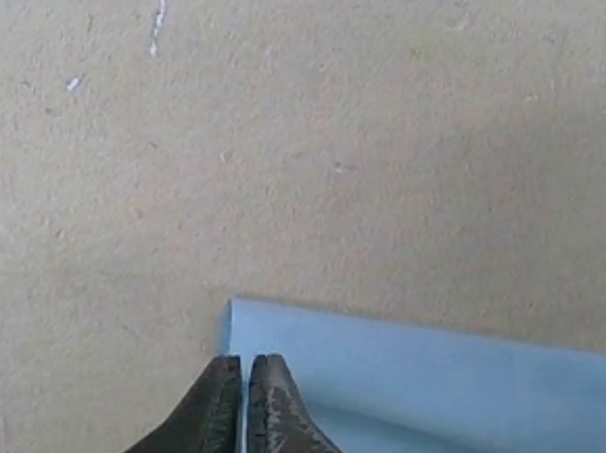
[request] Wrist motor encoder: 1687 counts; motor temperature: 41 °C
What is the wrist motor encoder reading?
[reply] 1687 counts
[request] The spot at (581, 228) to the cloth at (513, 428), how far in cm? Reply in plain English.
[reply] distance from the spot at (581, 228) to the cloth at (513, 428) is roughly 5.3 cm
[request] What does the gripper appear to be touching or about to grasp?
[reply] A light blue cloth
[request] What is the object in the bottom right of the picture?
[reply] A light blue cloth
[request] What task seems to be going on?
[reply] Grasping or folding a cloth
